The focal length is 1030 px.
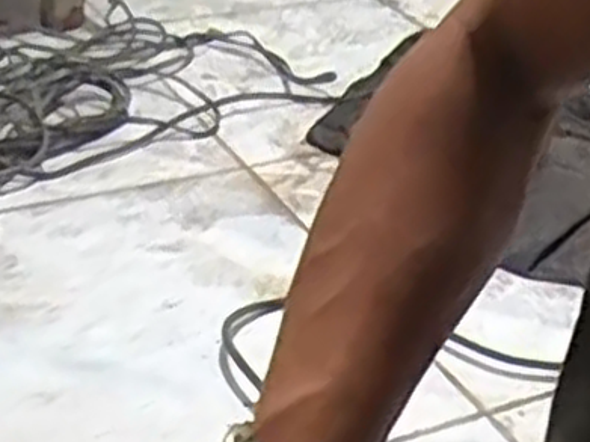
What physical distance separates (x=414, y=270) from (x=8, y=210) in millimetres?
613

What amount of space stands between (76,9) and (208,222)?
0.475 m

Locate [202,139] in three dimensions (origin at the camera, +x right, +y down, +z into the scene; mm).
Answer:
(-97, -86, 1088)

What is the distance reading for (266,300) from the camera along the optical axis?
0.865 metres

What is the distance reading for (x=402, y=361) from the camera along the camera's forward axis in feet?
1.365

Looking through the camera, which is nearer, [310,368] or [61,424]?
[310,368]

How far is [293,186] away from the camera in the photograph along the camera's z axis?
1.034 metres

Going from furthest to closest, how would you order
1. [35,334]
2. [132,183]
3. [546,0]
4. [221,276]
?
1. [132,183]
2. [221,276]
3. [35,334]
4. [546,0]

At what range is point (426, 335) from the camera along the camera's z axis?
42.3 centimetres

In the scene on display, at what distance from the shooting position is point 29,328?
2.646ft

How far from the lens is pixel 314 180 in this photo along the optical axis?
3.421ft

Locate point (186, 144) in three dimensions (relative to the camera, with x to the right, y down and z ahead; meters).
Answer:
(-0.114, -0.081, 1.078)

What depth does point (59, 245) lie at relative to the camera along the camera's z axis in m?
0.913

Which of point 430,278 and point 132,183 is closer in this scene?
point 430,278

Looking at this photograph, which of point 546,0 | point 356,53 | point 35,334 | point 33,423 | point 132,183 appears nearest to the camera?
point 546,0

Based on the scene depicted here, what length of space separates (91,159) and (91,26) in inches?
13.06

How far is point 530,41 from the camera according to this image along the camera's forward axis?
0.400 metres

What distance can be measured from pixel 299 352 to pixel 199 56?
0.894 meters

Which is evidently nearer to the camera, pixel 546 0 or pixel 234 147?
pixel 546 0

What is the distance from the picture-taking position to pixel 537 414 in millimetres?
773

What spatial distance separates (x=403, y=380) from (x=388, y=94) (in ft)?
0.409

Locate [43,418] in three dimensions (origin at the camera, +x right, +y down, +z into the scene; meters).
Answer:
(-0.179, 0.141, 0.719)

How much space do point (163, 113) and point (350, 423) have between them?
765mm
